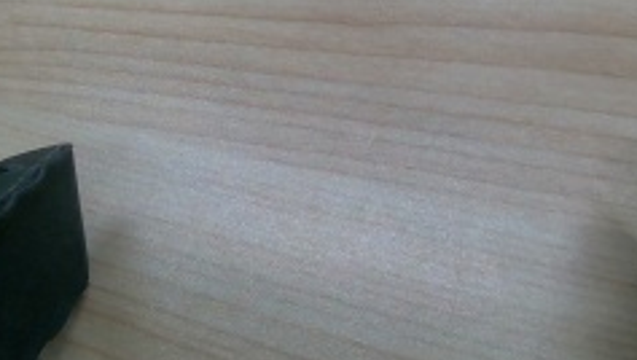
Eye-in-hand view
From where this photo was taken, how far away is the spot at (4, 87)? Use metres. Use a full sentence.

The estimated depth of the spot at (4, 87) from the camera is 0.112 metres.

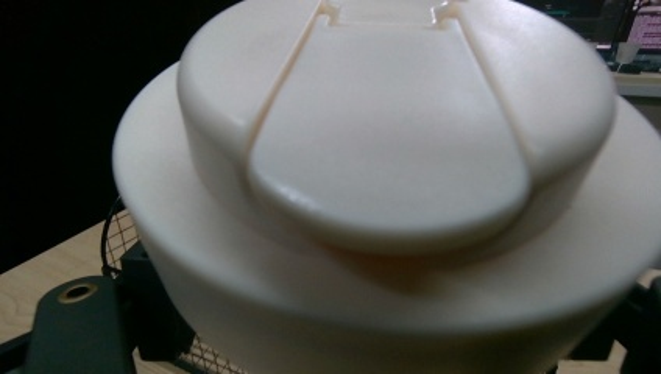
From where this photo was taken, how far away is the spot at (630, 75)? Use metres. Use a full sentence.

The estimated depth of the spot at (630, 75) from the camera is 1.216 metres.

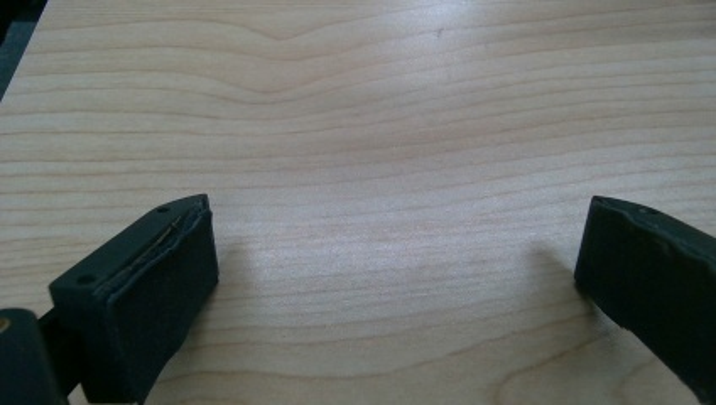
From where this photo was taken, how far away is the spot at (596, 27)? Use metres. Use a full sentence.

The estimated depth of the spot at (596, 27) from the camera is 0.137 metres.

